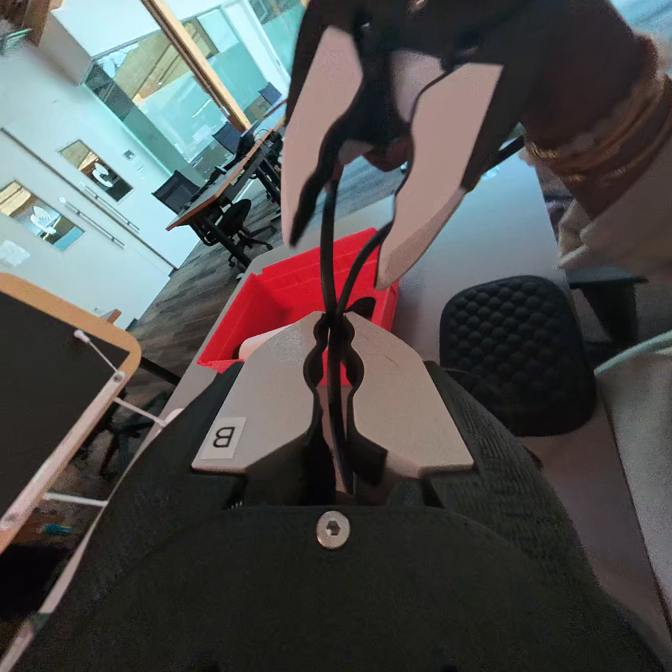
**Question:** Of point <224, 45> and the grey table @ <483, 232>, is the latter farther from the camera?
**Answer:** nope

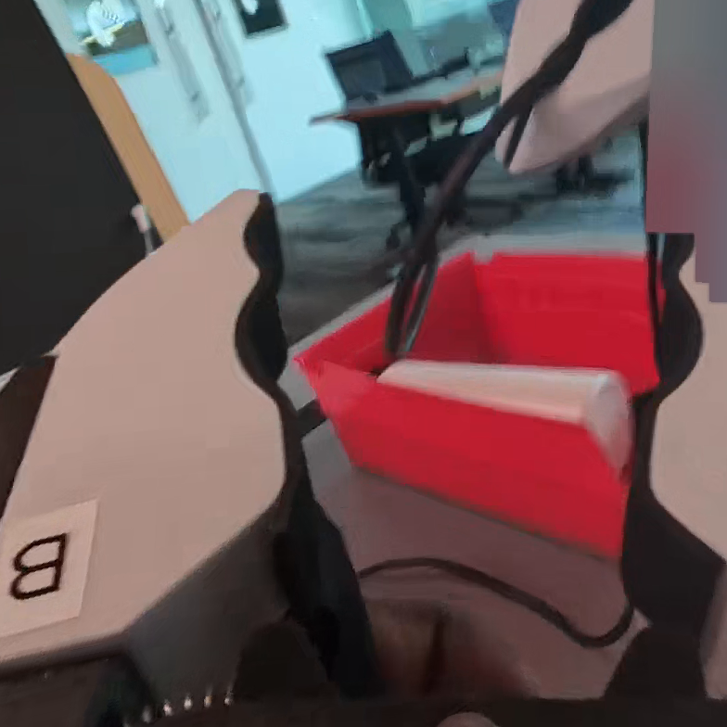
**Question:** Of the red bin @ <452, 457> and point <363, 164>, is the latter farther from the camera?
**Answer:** yep

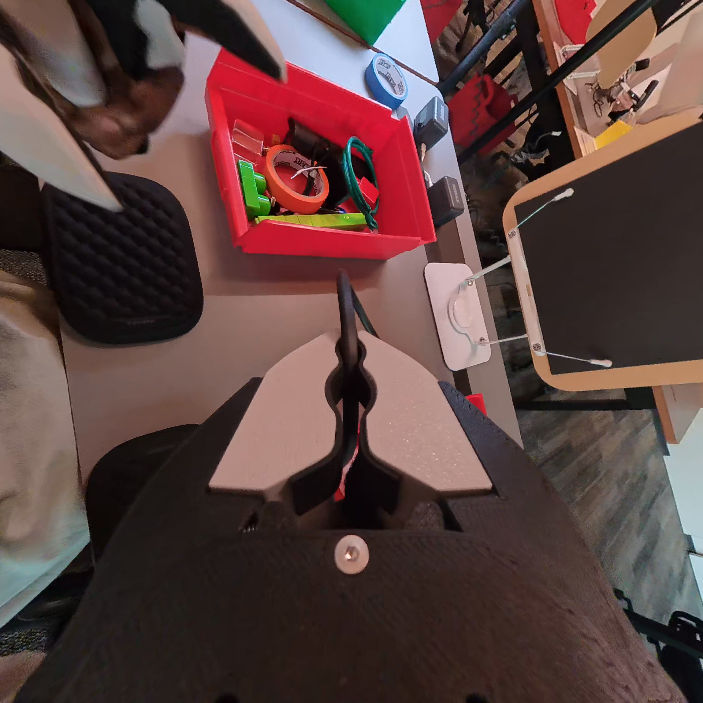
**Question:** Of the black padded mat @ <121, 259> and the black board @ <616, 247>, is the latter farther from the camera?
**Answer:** yep

